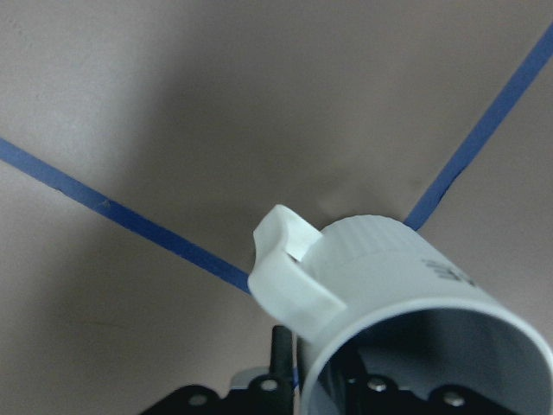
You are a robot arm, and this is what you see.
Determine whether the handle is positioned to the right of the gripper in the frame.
no
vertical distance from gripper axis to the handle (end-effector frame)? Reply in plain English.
The tool-frame vertical offset from the gripper line to the handle comes out to 34 mm up.
